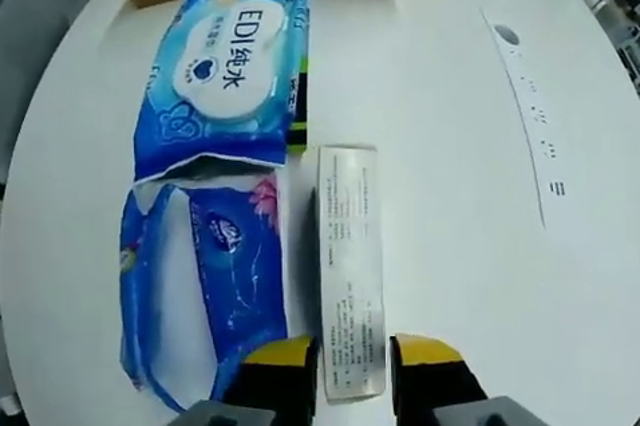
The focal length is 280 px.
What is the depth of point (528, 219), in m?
0.218
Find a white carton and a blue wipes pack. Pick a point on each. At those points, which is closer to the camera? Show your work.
White carton: pixel (359, 291), depth ≈ 12.4 cm
Blue wipes pack: pixel (222, 87), depth ≈ 15.0 cm
Comparison: 12.4 < 15.0
Closer to the camera: white carton
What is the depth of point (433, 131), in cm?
21.4
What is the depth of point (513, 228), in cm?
21.2
